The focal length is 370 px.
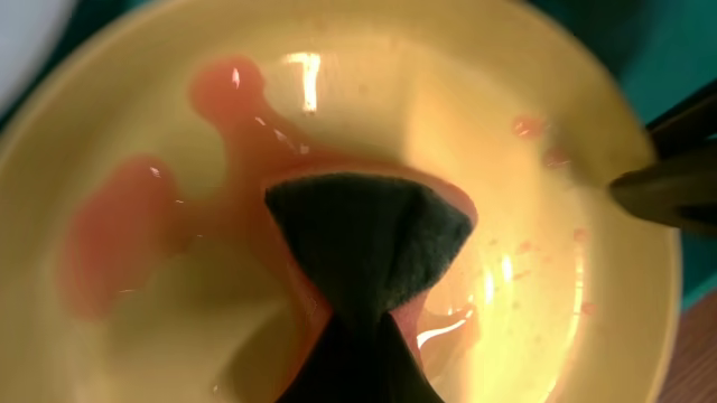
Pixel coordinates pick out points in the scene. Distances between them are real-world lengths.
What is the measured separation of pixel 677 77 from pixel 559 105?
51mm

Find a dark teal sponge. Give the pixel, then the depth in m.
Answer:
(370, 240), 0.098 m

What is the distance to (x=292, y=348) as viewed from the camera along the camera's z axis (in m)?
0.107

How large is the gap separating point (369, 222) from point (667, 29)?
0.385ft

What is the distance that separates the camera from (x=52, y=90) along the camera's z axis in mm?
80

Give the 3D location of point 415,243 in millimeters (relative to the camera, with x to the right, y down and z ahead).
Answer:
(16, 12, 105)

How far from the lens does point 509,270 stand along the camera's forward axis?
112 mm

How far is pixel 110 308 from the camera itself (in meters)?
0.099

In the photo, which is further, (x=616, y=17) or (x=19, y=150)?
(x=616, y=17)

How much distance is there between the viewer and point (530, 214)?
0.119m

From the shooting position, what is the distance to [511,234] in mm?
115

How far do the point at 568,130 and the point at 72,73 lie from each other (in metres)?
0.132

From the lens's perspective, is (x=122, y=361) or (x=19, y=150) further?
(x=122, y=361)

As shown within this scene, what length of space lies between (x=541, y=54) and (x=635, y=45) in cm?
4.2

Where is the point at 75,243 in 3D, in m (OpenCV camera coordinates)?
(-0.072, 0.010, 0.091)

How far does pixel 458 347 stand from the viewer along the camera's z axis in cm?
12.3

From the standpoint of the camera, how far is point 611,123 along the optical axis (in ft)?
0.335
